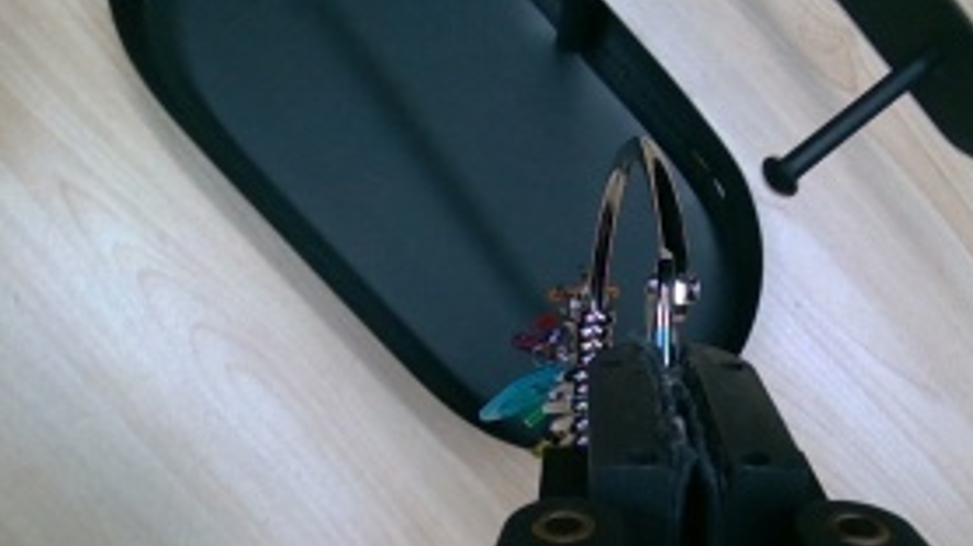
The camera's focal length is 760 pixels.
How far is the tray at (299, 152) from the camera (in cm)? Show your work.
Real span ≈ 14.3 cm
Edges: (308, 264), (553, 35)
Apparent span = √((553 - 308)² + (264 - 35)²) = 335 px
Distance from the camera = focal length · real span / apparent span = 760 · 14.3 / 335 = 32.4 cm
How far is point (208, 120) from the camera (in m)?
0.31
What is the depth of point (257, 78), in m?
0.31
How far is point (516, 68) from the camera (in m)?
0.33
